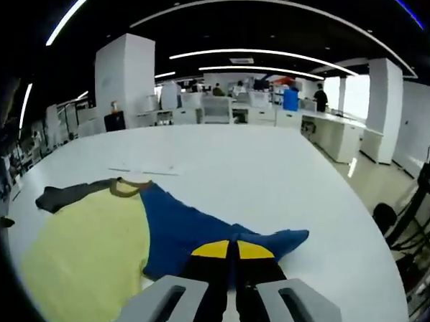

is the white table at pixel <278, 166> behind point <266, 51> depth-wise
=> no
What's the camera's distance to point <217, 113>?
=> approx. 2.11 m
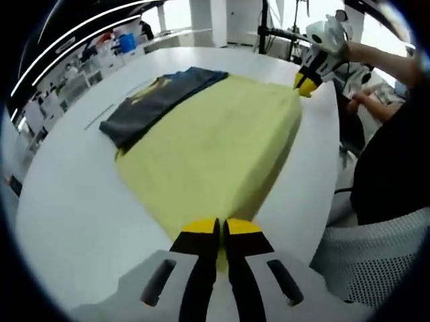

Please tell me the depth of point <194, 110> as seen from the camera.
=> approx. 0.26 m
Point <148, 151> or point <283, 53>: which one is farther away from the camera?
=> point <283, 53>
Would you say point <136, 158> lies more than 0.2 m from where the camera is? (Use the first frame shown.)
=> yes
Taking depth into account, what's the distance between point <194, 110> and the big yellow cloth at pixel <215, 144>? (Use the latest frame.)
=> approx. 0.10 m
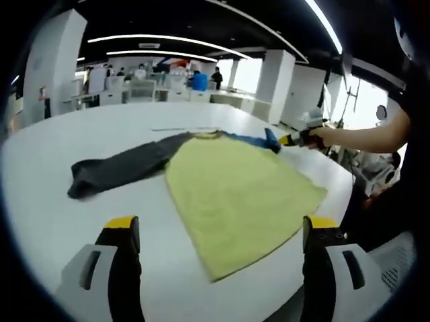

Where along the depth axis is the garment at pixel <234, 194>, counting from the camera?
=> approx. 0.27 m
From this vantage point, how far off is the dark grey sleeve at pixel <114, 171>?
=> approx. 0.25 m
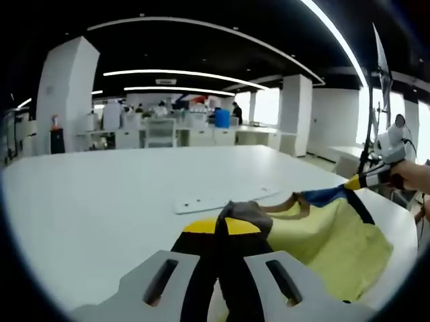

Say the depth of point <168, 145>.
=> approx. 1.96 m
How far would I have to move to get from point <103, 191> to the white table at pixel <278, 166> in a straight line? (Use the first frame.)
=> approx. 0.48 m
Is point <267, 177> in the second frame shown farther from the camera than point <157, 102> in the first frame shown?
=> no
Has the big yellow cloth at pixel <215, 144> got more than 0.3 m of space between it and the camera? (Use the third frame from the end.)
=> no
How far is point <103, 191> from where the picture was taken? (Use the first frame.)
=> approx. 0.31 m
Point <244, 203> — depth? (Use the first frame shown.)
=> approx. 0.28 m
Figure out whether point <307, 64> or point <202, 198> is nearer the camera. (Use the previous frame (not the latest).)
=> point <202, 198>
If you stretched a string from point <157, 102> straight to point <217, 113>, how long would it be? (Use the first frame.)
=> approx. 1.13 m
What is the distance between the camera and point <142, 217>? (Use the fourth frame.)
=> approx. 0.25 m
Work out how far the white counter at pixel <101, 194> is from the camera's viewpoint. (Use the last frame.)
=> approx. 0.28 m
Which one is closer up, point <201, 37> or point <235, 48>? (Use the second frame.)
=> point <201, 37>
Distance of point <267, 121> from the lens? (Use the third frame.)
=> approx. 4.01 m
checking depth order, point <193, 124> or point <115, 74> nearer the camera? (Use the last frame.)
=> point <193, 124>
